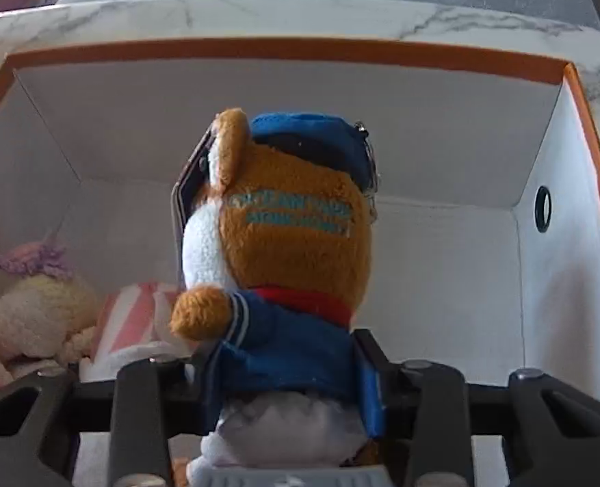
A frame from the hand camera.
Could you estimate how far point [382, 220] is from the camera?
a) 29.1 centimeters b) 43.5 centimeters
a) 29.1 centimeters
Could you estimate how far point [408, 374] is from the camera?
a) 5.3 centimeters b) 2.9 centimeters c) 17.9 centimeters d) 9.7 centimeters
d) 9.7 centimeters
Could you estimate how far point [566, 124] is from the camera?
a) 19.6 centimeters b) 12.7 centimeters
a) 19.6 centimeters
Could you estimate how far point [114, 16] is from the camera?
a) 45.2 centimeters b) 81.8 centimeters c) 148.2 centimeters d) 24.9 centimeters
a) 45.2 centimeters
